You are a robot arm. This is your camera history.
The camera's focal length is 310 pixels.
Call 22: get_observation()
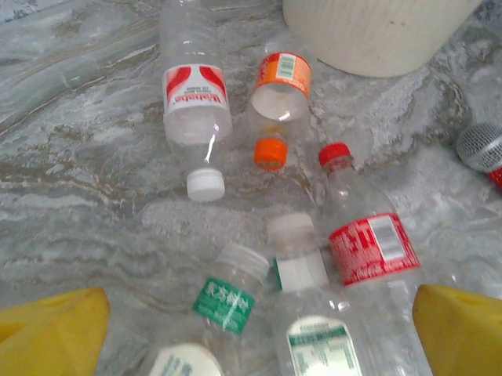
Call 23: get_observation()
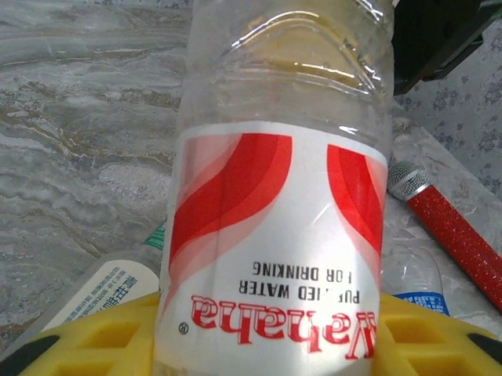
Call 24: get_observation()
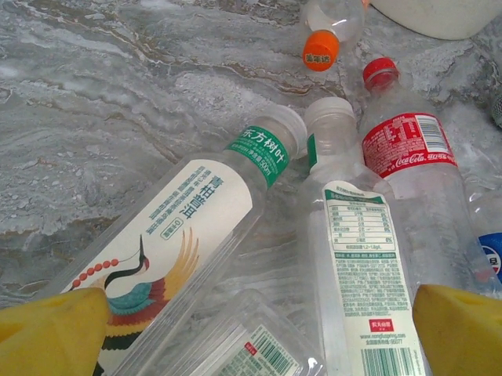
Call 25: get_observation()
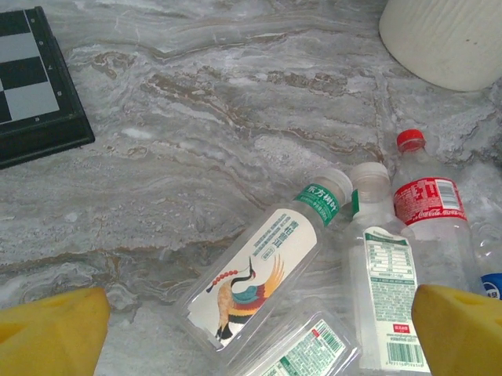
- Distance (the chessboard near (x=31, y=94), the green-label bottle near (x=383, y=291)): 37.5 cm
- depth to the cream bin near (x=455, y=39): 40.0 cm
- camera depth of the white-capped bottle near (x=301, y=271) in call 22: 23.9 cm
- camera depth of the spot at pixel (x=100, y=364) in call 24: 12.2 cm
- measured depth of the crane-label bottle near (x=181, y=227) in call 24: 15.2 cm
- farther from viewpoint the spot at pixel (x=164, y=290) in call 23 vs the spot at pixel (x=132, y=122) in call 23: The spot at pixel (x=132, y=122) in call 23
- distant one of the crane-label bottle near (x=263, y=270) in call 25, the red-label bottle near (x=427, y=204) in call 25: The red-label bottle
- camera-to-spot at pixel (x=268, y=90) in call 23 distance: 6.4 cm
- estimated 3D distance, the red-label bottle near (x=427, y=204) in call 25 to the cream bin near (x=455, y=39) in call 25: 25.1 cm
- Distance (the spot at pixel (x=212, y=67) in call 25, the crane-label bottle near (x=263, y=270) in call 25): 30.0 cm
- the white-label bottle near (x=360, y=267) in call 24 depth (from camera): 17.3 cm
